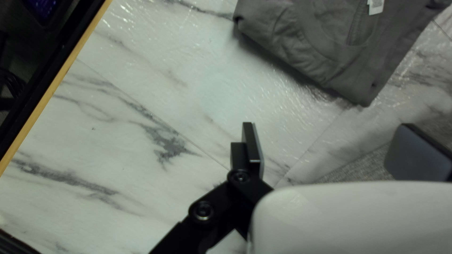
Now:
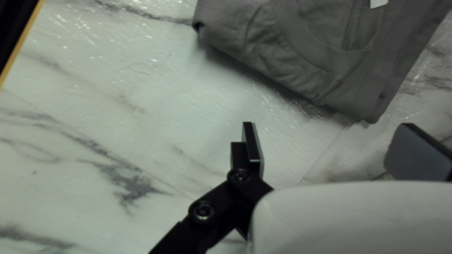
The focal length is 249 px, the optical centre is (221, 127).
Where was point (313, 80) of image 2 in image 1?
[321, 67]
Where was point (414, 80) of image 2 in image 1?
[401, 75]
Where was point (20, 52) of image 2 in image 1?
[94, 30]
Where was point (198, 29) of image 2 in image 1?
[237, 21]
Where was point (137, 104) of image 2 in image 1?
[180, 79]
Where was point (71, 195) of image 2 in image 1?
[120, 150]
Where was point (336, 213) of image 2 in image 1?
on the gripper
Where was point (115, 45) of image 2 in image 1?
[169, 30]
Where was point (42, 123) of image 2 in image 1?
[104, 89]
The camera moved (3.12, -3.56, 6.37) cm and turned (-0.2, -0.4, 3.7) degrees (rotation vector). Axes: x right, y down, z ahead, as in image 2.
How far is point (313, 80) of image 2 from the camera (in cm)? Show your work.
Match in image 1: (321, 67)
Lens distortion: small
Corrected for the turn = (321, 67) rotated by (0.2, 0.4, -3.7) degrees = (319, 60)
Parallax in y = 60 − 80 = -20 px
Pixels from centre = 60 − 127 = -67 px
Depth = (focal length × move down − pixels from centre × move ahead) / parallax = (249 × (-3.56) − (-67) × 6.37) / (-20) = (-886.44 − (-426.79)) / (-20) = -459.65 / (-20) = 23.0 cm
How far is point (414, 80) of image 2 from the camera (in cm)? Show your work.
Match in image 1: (401, 75)
Lens distortion: small
Corrected for the turn = (401, 75) rotated by (0.2, 0.4, -3.7) degrees = (400, 62)
Parallax in y = 62 − 80 = -18 px
Pixels from centre = 62 − 127 = -65 px
Depth = (focal length × move down − pixels from centre × move ahead) / parallax = (249 × (-3.56) − (-65) × 6.37) / (-18) = (-886.44 − (-414.05)) / (-18) = -472.39 / (-18) = 26.2 cm
